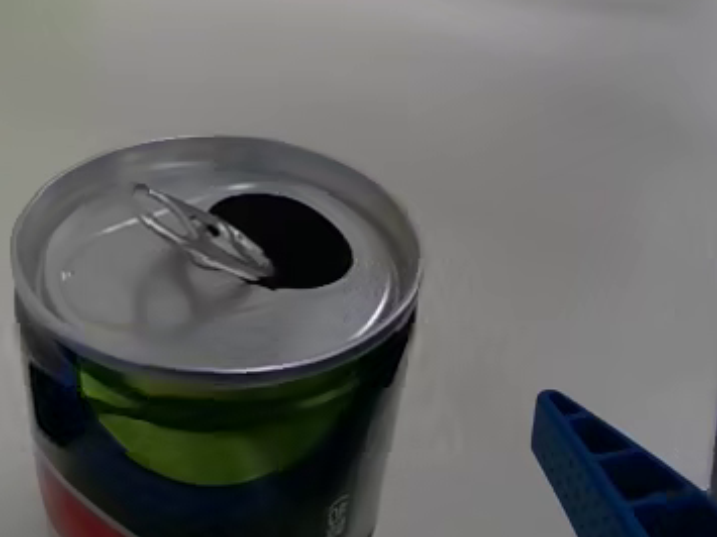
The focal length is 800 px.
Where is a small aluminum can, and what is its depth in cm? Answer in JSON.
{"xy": [217, 465], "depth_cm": 9.1}
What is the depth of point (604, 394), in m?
0.224
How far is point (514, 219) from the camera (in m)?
0.299
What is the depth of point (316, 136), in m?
0.350
